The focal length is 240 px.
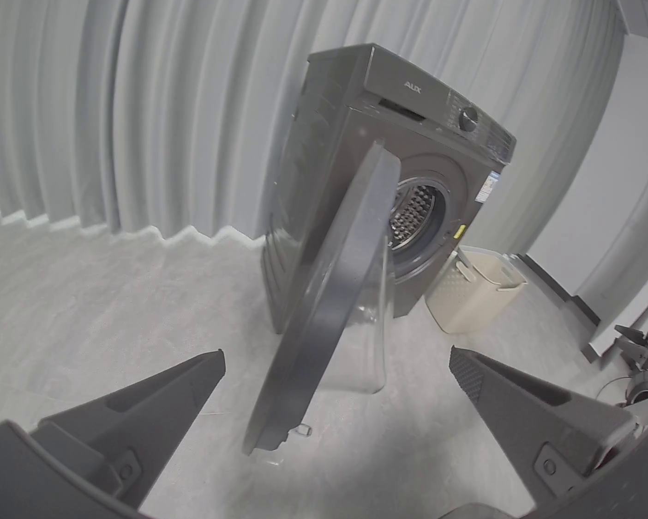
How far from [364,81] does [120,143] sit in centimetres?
87.5

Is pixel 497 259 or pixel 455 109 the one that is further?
pixel 497 259

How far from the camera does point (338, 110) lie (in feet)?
1.355

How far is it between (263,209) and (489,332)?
1.328 metres

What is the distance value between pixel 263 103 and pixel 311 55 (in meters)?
0.267

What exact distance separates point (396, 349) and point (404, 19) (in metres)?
1.303

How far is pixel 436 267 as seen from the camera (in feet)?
2.794

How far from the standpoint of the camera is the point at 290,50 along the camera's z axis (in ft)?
2.080

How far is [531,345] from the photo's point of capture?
3.701ft

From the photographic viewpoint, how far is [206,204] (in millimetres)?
952

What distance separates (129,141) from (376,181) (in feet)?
3.194

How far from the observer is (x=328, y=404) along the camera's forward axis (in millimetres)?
673

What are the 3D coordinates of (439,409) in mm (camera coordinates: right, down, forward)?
(403, 544, 734)

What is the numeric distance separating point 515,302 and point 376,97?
1.808 metres

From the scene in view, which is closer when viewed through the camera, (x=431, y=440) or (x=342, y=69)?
(x=342, y=69)

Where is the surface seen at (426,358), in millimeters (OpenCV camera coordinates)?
(412, 412, 904)

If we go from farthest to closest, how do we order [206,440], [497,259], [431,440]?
[497,259]
[431,440]
[206,440]

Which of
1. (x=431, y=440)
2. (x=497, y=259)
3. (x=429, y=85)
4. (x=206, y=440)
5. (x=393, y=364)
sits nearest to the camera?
(x=429, y=85)

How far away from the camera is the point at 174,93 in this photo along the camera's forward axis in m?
0.621

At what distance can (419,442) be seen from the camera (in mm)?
628

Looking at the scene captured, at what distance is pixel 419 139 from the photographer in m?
0.461

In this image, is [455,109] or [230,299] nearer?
[455,109]

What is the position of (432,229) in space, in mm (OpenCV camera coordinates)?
(357, -94, 740)
